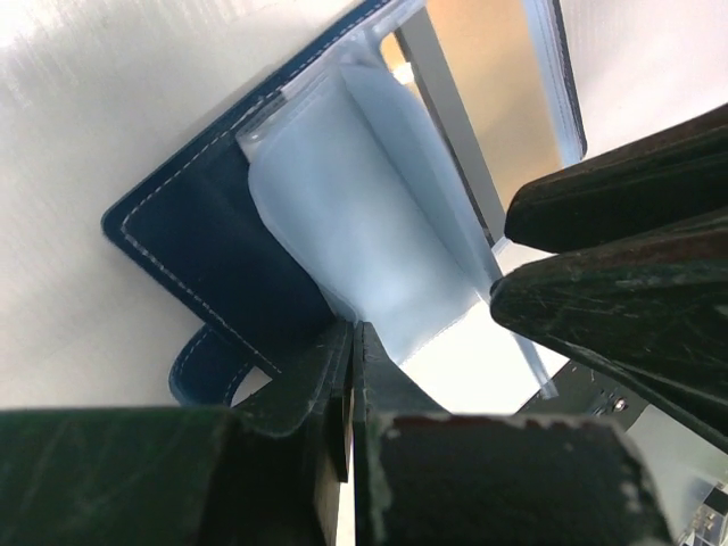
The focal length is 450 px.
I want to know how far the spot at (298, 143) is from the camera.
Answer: Its depth is about 12.0 centimeters.
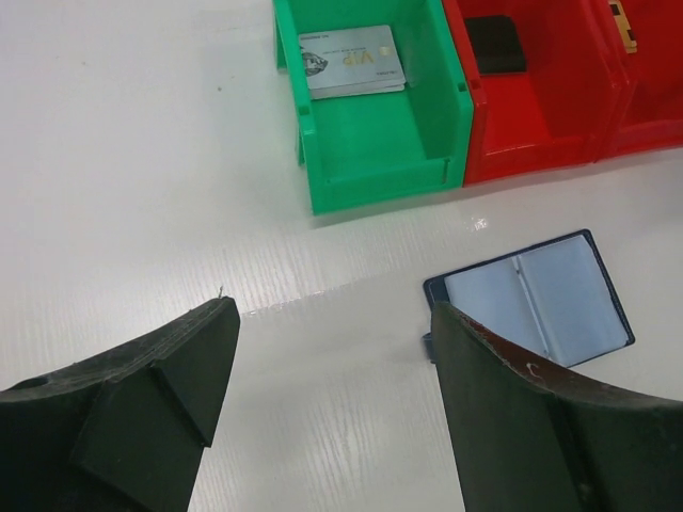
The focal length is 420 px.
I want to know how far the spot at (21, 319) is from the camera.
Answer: Its depth is about 29.8 centimeters.
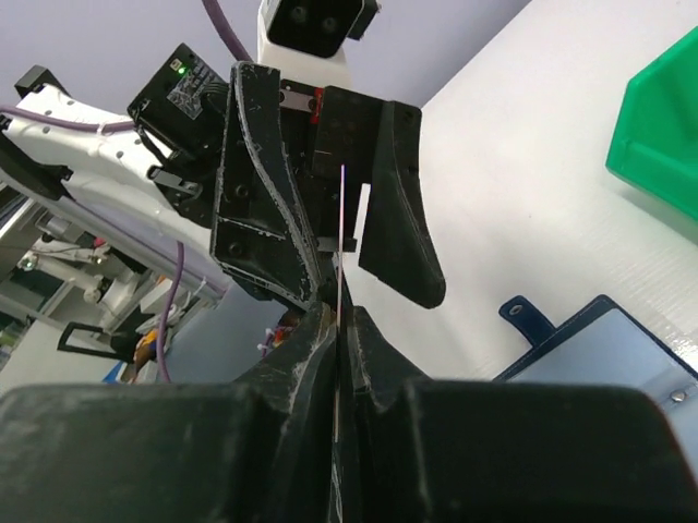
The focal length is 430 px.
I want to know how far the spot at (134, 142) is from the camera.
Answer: Its depth is about 37.8 centimeters.
